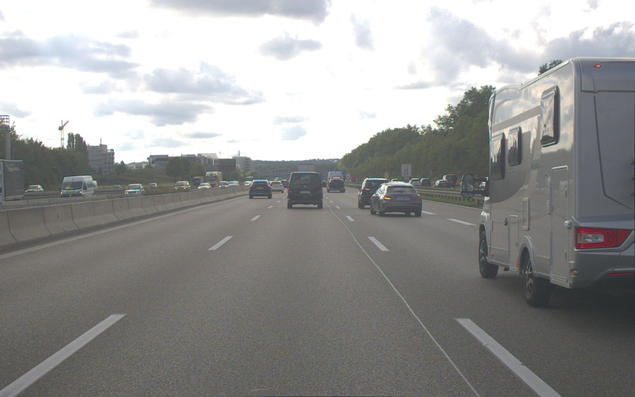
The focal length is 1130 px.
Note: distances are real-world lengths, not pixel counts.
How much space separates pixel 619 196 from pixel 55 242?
18.5m

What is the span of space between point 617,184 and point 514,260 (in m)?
4.72

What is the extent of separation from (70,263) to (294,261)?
4026 mm

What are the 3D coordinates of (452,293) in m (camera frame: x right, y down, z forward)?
(1.82, 1.31, 15.06)

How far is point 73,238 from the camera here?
28184 millimetres

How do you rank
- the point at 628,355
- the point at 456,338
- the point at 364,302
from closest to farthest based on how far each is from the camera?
the point at 628,355 < the point at 456,338 < the point at 364,302

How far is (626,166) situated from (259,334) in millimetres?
3800

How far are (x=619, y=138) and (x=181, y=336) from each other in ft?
14.8

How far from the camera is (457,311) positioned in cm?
1307

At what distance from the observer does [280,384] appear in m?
8.42

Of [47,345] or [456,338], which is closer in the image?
[47,345]

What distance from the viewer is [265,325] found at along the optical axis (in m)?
11.8

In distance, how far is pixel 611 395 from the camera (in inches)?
317

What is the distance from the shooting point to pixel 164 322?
12.0m

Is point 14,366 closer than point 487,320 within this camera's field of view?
Yes

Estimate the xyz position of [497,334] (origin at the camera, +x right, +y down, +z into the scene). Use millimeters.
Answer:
(1800, 1372, 11191)

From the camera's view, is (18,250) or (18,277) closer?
(18,277)

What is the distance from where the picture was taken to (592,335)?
441 inches

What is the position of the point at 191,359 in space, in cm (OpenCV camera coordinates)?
(-105, 138, 958)

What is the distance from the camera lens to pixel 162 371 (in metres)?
8.95

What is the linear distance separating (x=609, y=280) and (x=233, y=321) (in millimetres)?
4044

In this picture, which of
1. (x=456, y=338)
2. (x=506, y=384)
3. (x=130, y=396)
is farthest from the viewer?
(x=456, y=338)

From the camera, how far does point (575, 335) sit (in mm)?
11189
